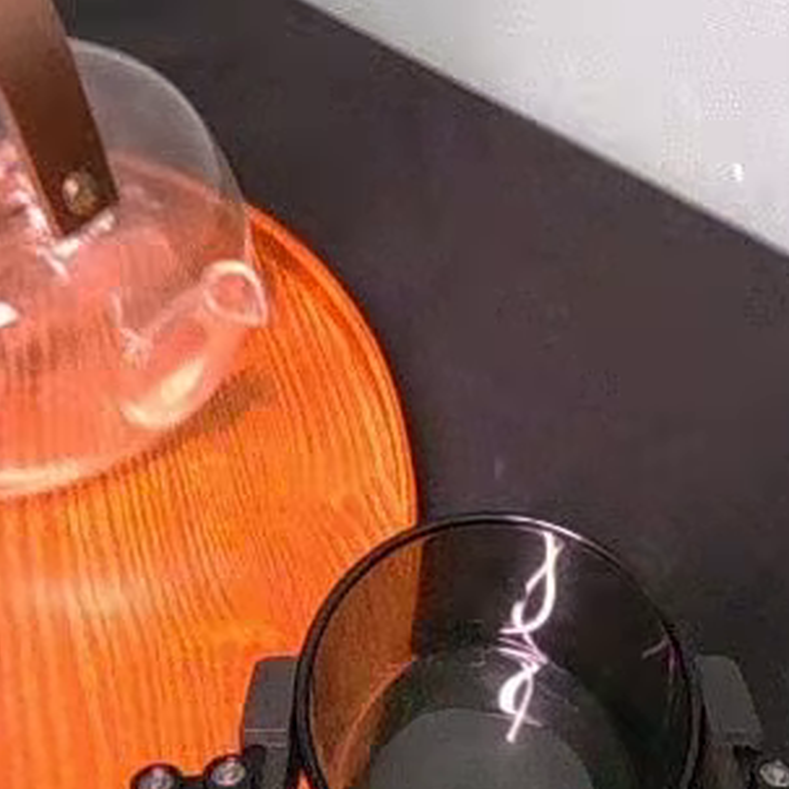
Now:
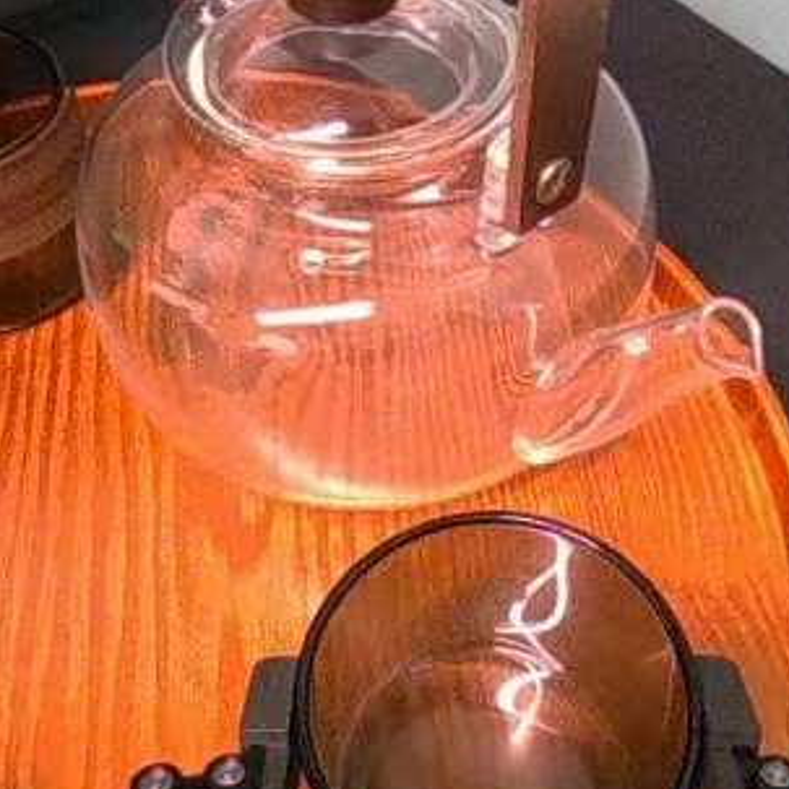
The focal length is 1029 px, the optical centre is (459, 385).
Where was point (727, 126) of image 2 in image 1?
[354, 110]
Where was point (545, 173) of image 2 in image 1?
[69, 187]
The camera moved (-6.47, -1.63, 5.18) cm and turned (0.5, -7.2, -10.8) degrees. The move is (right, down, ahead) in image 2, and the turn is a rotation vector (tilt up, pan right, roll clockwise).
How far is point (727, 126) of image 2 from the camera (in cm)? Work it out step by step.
In image 1: (354, 110)
Lens distortion: small
Without the rotation = (354, 110) rotated by (-0.5, 7.2, 10.8) degrees = (535, 117)
Disparity in x = 535 - 727 = -192 px
Pixels from centre = 535 - 459 = 76 px
Depth = (focal length * move right - pixels from centre * move ahead) / disparity = (1029 * (-6.47) - 76 * 5.18) / (-192) = (-6657.63 - 393.68) / (-192) = -7051.31 / (-192) = 36.7 cm
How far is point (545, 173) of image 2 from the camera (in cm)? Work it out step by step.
In image 1: (69, 187)
Lens distortion: small
Without the rotation = (69, 187) rotated by (-0.5, 7.2, 10.8) degrees = (252, 148)
Disparity in x = 252 - 545 = -293 px
Pixels from centre = 252 - 459 = -207 px
Depth = (focal length * move right - pixels from centre * move ahead) / disparity = (1029 * (-6.47) - (-207) * 5.18) / (-293) = (-6657.63 - (-1072.26)) / (-293) = -5585.37 / (-293) = 19.1 cm
